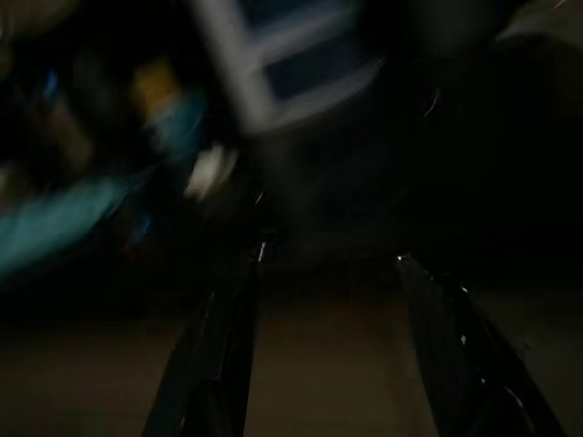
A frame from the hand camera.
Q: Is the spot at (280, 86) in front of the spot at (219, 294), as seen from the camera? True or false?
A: False.
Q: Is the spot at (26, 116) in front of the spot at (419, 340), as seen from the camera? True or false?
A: False.
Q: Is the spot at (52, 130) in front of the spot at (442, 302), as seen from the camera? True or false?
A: False.
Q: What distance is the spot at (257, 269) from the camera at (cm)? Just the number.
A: 9.6
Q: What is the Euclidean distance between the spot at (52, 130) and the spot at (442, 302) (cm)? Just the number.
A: 98.9
